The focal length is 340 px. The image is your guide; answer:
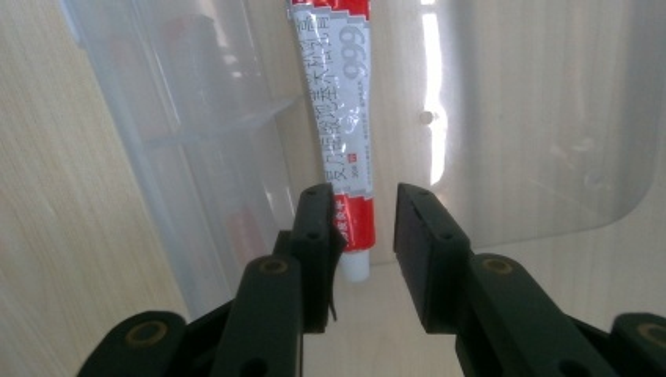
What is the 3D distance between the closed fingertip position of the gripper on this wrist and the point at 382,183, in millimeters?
56

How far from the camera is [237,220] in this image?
0.17 m

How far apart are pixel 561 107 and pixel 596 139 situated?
24 millimetres

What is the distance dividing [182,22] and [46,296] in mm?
170

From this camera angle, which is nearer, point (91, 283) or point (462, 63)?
point (462, 63)

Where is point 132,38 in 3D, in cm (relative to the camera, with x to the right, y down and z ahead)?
(-8.5, -6.5, 14.5)

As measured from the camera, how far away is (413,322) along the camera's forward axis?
0.20 m

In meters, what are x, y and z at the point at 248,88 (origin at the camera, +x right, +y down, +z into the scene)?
(-0.037, -0.045, 0.152)

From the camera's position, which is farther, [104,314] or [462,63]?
[104,314]

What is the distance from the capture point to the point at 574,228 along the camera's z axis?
0.563ft

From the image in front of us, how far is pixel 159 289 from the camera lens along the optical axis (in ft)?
0.62

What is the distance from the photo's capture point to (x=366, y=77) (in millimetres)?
137

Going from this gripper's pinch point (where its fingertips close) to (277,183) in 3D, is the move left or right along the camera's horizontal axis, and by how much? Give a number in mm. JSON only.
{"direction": "left", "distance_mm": 36}

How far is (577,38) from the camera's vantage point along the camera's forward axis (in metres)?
0.14

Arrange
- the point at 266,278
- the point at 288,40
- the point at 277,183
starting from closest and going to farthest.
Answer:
the point at 266,278
the point at 288,40
the point at 277,183

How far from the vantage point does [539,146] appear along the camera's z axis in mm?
157

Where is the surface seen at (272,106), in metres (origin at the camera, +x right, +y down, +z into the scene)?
(-0.027, -0.038, 0.154)

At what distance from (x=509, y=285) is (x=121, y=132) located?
0.553 ft

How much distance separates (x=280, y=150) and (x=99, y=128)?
0.278 feet

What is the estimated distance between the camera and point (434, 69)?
0.15 meters

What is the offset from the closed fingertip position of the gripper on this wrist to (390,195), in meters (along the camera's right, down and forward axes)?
(0.020, -0.005, 0.055)

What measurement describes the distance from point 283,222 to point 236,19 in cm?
9.5

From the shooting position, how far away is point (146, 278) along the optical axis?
0.612 ft

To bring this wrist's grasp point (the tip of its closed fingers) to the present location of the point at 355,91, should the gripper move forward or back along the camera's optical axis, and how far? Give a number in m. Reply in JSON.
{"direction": "forward", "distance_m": 0.023}

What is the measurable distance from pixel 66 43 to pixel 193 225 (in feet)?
0.32

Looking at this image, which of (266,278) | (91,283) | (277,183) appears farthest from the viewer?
(91,283)
